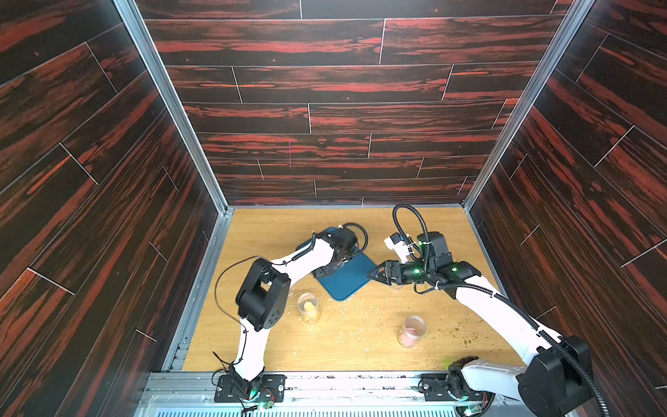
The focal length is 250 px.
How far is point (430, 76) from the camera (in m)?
0.80
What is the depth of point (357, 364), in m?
0.80
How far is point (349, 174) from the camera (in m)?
1.10
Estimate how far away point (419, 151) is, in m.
1.01
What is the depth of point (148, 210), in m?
0.76
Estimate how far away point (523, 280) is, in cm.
91.6
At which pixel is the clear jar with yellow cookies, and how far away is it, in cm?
(308, 304), 86.0 cm
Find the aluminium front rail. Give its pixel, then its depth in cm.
(311, 393), 75.1 cm
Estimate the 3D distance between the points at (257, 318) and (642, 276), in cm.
82.6
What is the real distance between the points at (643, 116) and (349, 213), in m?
0.89
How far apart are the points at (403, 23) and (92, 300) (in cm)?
104.8
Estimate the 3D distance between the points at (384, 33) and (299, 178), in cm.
58.4
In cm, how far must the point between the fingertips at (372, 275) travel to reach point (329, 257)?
18.0
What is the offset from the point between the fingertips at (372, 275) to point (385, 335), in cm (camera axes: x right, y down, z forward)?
5.9, 21.6, 8.5
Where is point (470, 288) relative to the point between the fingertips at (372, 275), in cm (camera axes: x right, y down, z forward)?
16.4, -1.5, -24.4
